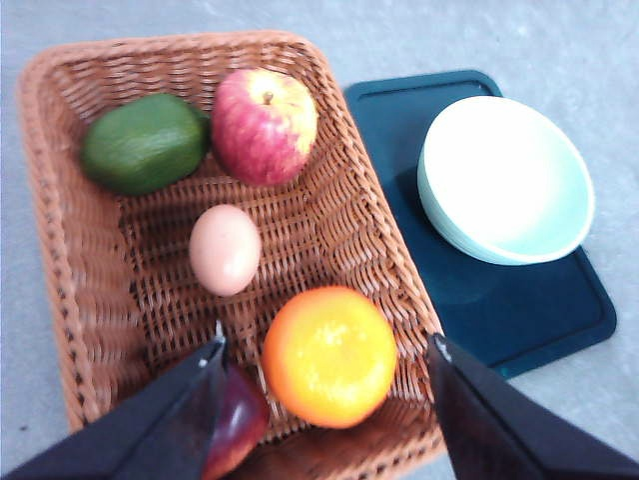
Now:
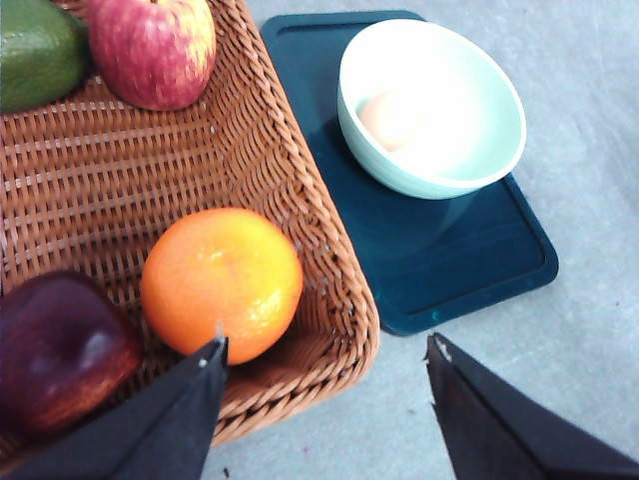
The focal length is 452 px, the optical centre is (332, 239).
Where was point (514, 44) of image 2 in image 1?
[575, 95]
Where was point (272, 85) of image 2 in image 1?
[365, 170]
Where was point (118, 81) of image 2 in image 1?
[235, 168]
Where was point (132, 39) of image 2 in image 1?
[253, 140]
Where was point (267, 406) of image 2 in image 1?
[375, 470]
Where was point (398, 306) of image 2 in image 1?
hidden
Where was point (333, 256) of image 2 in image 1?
[423, 331]
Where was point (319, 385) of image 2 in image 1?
[417, 452]
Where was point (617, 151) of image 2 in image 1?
out of view
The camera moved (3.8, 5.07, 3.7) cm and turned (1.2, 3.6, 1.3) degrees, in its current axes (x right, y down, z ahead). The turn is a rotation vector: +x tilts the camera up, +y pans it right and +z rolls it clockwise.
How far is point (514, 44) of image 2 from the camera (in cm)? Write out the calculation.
Same point in image 1: (575, 95)
Lens distortion: small
Without the rotation = (575, 95) rotated by (-1.2, -3.6, -1.3) degrees = (535, 105)
Parallax in y = 105 - 44 = 61 px
Pixels from centre = 105 - 239 = -134 px
Depth = (focal length × move down - pixels from centre × move ahead) / parallax = (452 × 5.07 - (-134) × 3.7) / 61 = (2291.64 - (-495.8)) / 61 = 2787.44 / 61 = 45.7 cm
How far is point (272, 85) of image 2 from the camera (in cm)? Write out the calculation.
Same point in image 1: (365, 170)
Lens distortion: small
Without the rotation = (365, 170) rotated by (-1.2, -3.6, -1.3) degrees = (335, 179)
Parallax in y = 179 - 85 = 94 px
Pixels from centre = 179 - 239 = -60 px
Depth = (focal length × move down - pixels from centre × move ahead) / parallax = (452 × 5.07 - (-60) × 3.7) / 94 = (2291.64 - (-222)) / 94 = 2513.64 / 94 = 26.7 cm
